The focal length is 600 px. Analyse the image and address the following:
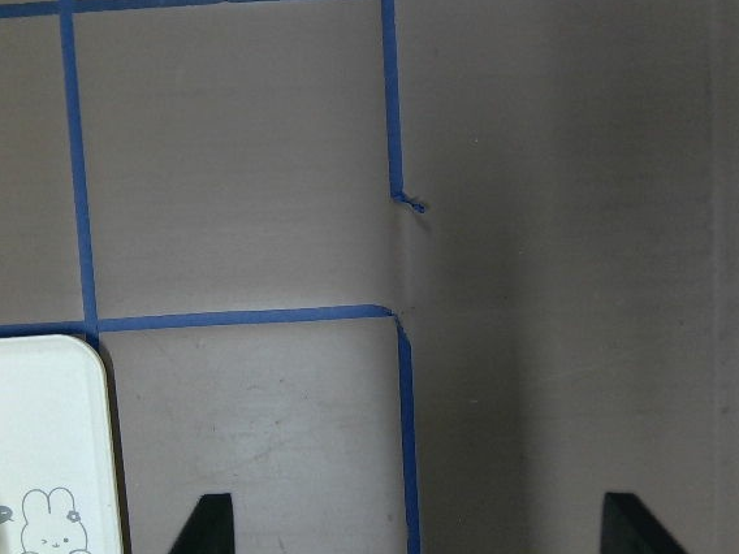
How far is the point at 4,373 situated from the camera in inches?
18.47

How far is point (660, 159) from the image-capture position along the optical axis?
453 millimetres

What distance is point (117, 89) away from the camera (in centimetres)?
45.9

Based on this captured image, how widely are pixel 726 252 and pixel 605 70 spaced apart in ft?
0.544

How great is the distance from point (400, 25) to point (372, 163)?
10.3 cm

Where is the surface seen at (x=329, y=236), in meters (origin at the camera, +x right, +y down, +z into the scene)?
(-0.030, -0.031, 0.461)

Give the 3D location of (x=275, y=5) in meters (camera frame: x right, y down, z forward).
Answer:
(-0.070, -0.202, 0.453)

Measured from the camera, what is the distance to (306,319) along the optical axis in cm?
46.5

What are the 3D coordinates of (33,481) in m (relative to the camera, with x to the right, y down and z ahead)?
(-0.265, 0.161, 0.474)

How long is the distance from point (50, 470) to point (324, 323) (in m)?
0.246

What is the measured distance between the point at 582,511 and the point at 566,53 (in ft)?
1.153

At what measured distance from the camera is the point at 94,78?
45.9 cm

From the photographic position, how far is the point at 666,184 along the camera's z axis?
1.488ft

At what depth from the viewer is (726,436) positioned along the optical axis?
46.3 cm

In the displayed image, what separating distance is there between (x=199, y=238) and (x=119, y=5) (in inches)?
7.20

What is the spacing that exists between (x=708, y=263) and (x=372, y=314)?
0.258 metres

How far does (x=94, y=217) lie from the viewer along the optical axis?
46.4cm

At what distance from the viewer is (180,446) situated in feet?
1.549
